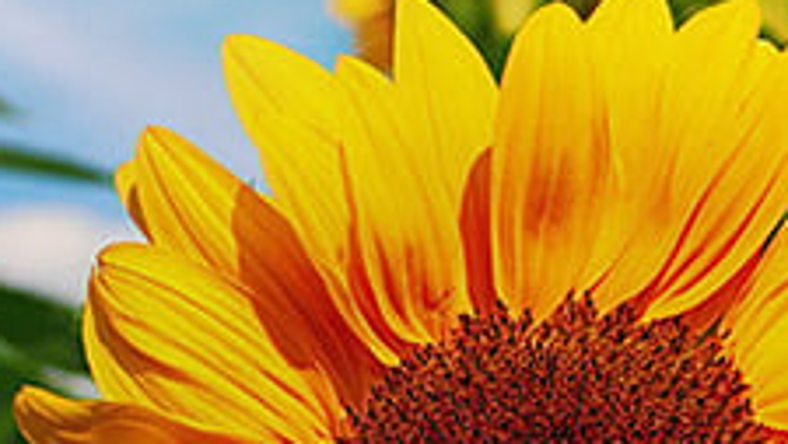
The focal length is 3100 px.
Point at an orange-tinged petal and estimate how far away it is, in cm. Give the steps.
Pixel: (548, 162)
Edges: (537, 316), (558, 5)
Apparent size = sqrt((558 - 537)**2 + (316 - 5)**2) = 312 px
Real size ~ 4.8 cm
Depth = focal length * real size / apparent size = 3100 * 4.8 / 312 = 47.7 cm
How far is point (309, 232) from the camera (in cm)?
46.9
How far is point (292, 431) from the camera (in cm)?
48.4
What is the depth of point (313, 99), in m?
0.468
